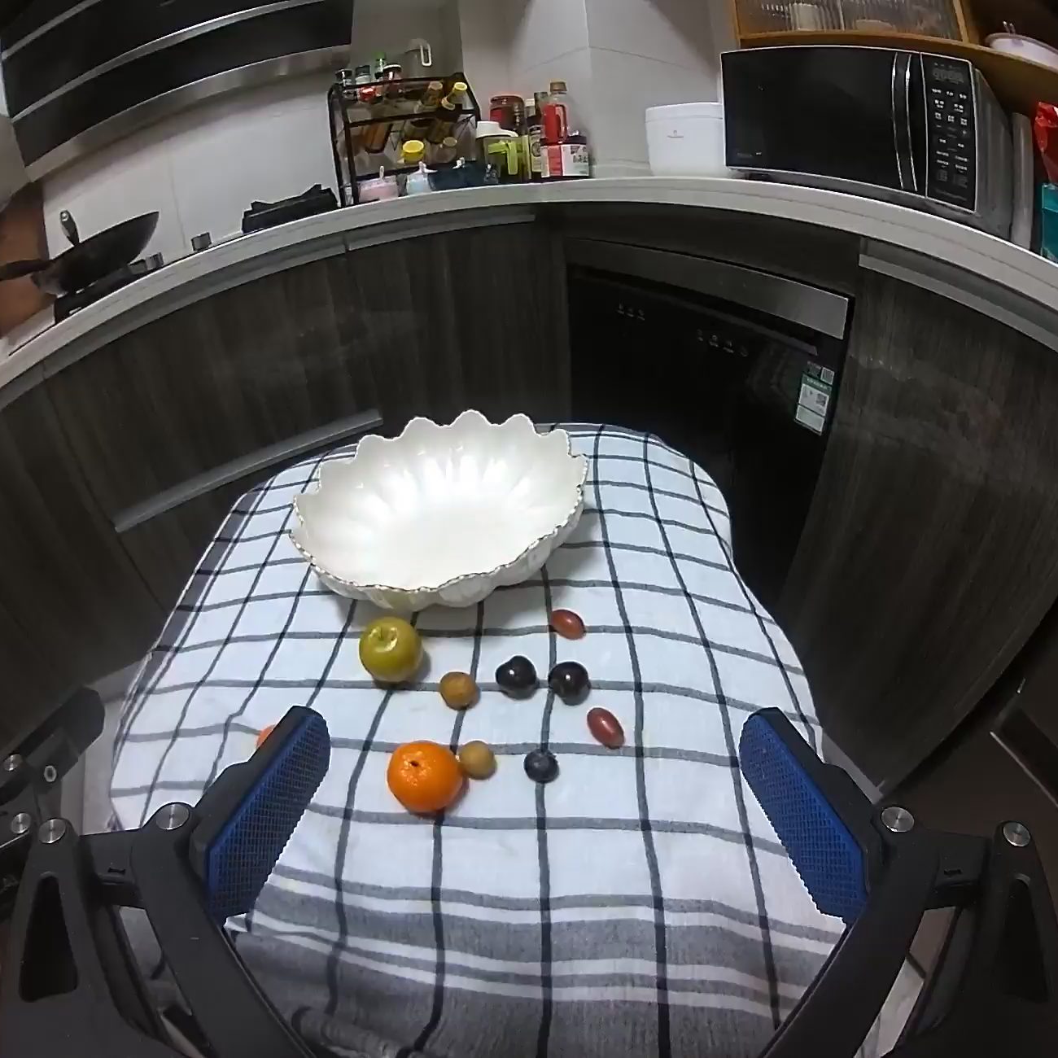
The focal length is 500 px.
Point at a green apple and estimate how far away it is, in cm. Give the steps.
Position in the image: (391, 649)
Edge pixels: (382, 617), (399, 685)
Apparent size = sqrt((399 - 382)^2 + (685 - 617)^2) = 70 px
Actual size: about 5.1 cm
Distance from the camera = focal length * actual size / apparent size = 500 * 5.1 / 70 = 36.4 cm
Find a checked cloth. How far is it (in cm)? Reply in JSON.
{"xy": [650, 651], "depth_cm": 36.4}
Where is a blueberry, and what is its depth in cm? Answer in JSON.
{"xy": [540, 766], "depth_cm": 29.3}
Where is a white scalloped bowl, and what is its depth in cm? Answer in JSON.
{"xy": [439, 512], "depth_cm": 52.2}
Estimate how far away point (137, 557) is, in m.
0.77
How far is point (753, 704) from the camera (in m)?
0.31
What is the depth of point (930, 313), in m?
0.32
